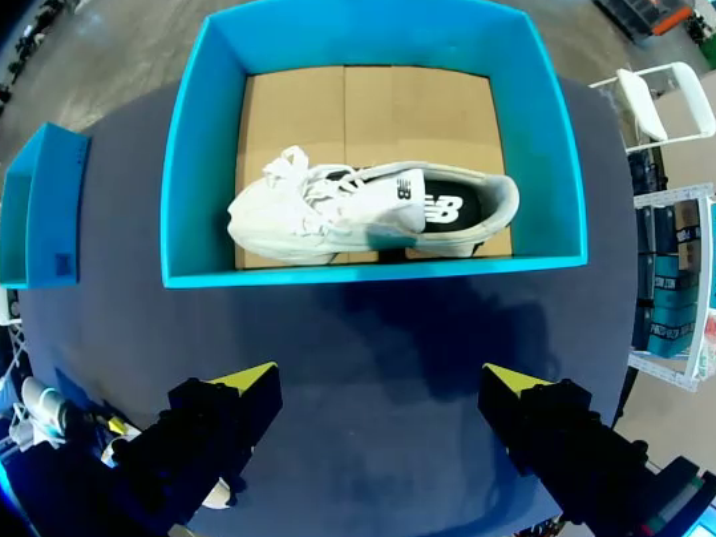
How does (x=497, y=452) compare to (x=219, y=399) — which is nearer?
(x=219, y=399)

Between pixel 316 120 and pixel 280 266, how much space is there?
190mm

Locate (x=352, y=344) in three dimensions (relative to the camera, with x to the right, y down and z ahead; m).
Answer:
(-0.007, 0.094, 0.336)

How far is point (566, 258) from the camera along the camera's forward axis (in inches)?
7.40

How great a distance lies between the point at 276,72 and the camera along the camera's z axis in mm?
316

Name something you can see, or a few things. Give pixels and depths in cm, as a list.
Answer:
- box (376,274): 19.1 cm

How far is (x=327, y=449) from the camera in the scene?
0.34 metres

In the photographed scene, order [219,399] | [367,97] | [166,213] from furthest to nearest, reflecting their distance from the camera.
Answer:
[367,97] → [166,213] → [219,399]

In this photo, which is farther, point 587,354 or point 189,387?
point 587,354

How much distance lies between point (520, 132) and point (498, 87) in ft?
0.29

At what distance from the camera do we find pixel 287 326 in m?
0.34

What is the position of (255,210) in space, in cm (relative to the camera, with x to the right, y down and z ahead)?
(-10.1, -5.6, 25.8)

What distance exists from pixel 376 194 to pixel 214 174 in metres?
0.19

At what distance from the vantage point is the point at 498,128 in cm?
31.6

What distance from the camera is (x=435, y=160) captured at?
32.1 centimetres

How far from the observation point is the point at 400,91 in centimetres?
31.6

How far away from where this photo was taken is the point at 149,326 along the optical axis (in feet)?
1.12

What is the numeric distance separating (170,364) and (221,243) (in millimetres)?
225
